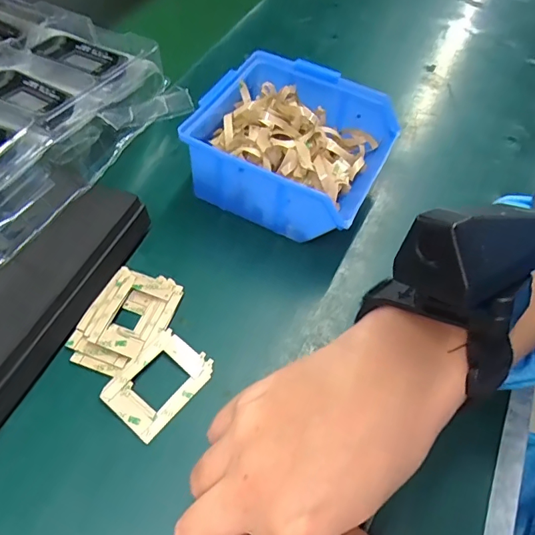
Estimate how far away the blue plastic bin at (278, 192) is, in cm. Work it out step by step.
Opposite edges: (199, 101), (373, 183)
Real size ≈ 14.8 cm
Apparent size = √((373 - 199)² + (183 - 101)²) = 192 px
Focal length ≈ 460 px
Depth = focal length · real size / apparent size = 460 · 14.8 / 192 = 35.5 cm
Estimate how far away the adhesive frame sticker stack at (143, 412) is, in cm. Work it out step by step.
Opposite edges: (204, 352), (130, 429)
Real size ≈ 6.3 cm
Apparent size = √((204 - 130)² + (429 - 352)²) = 107 px
Depth = focal length · real size / apparent size = 460 · 6.3 / 107 = 27.1 cm
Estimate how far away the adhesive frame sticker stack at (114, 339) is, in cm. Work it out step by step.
Opposite edges: (162, 276), (90, 369)
Real size ≈ 7.5 cm
Apparent size = √((162 - 90)² + (369 - 276)²) = 118 px
Depth = focal length · real size / apparent size = 460 · 7.5 / 118 = 29.2 cm
